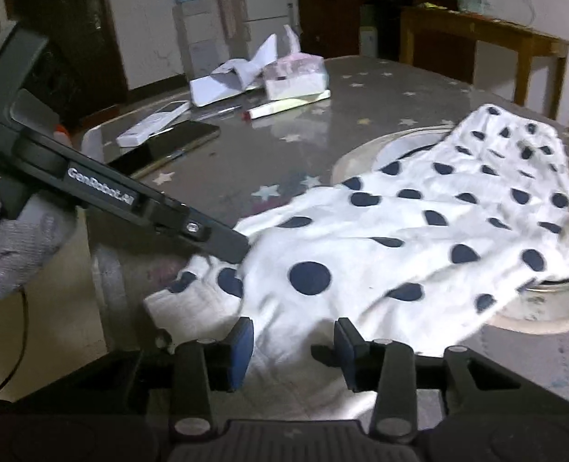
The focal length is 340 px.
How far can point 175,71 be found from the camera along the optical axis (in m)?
3.268

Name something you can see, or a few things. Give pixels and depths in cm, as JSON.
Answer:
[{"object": "remote", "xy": [155, 121], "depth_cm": 48.8}, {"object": "garment", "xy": [431, 225], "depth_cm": 24.1}, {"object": "phone", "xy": [164, 149], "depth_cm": 41.4}]

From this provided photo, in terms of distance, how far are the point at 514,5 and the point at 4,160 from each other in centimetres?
253.3

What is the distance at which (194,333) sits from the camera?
173 millimetres

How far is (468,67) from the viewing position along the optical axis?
6.697 feet

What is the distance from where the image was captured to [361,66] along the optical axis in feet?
2.327

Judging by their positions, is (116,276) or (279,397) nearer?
(279,397)

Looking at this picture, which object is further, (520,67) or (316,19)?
(316,19)

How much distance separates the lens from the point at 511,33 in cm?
105.7

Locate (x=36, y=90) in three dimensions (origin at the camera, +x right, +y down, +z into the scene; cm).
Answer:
(-14.2, -8.2, 14.5)

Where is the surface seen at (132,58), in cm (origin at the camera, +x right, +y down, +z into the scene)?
(-158.6, -181.5, 300.2)

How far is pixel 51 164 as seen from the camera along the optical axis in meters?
0.128

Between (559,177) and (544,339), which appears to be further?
(559,177)

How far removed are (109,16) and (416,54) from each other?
2959 mm

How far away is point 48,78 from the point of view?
5.99 inches

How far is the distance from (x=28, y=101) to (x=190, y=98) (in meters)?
0.481

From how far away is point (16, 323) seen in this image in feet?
4.028

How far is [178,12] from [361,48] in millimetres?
2013
